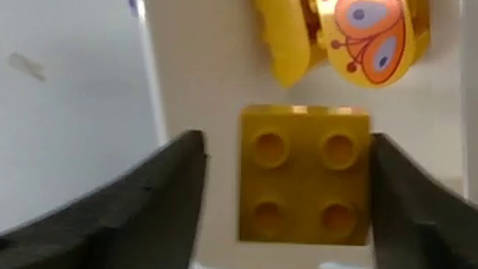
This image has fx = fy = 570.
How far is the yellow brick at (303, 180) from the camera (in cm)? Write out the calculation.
Actual span ≈ 3.2 cm
Endpoints: (301, 241), (306, 107)
Apparent span = √((306 − 301)² + (241 − 107)²) = 134 px
Distance from the camera = focal length × actual span / apparent span = 570 × 3.2 / 134 = 13.6 cm
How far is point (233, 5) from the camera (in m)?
0.247
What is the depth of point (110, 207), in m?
0.093
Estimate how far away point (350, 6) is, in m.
0.233
